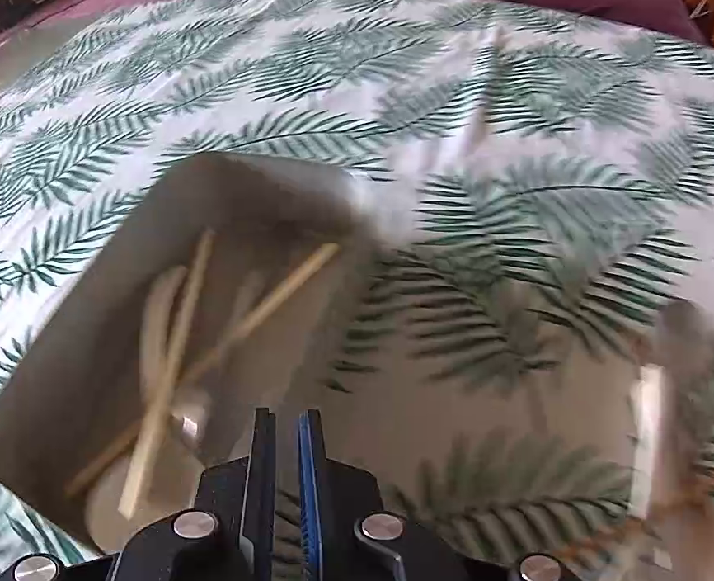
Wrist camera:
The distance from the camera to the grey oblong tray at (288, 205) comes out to 28.8 cm.
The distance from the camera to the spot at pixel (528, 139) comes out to 35.0 cm.
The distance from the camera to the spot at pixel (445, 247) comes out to 28.9 cm.
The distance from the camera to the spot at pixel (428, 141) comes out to 35.3 cm.
